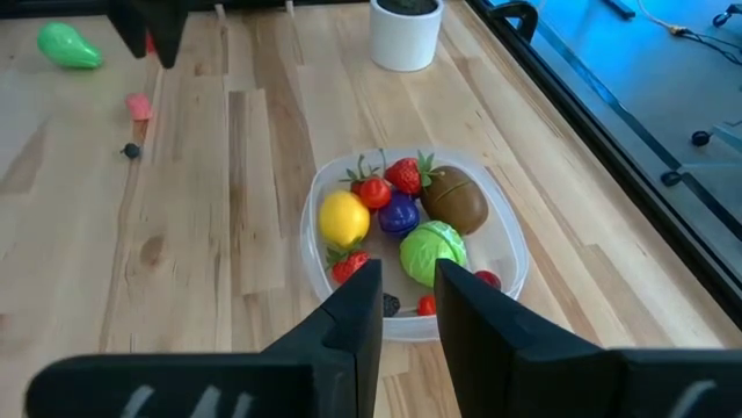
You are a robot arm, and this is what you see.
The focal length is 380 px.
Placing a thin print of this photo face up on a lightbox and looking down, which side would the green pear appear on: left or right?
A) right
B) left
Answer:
B)
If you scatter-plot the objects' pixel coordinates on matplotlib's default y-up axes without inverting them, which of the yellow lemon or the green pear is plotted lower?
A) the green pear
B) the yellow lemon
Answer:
A)
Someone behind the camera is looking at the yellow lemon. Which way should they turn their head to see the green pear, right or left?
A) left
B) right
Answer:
A)
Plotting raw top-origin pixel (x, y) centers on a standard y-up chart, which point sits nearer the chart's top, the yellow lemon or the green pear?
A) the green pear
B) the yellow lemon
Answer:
B)
